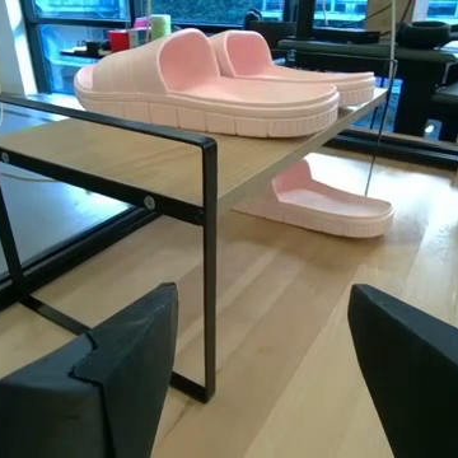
If the hand keeps moving straight where it points, how far until the fingertips are level with the light pink slide at (x=365, y=215)? [millimeters] No need to be exact.

Approximately 341 millimeters

State whether the light pink slide at (x=365, y=215) appears left or right of the gripper.

Right

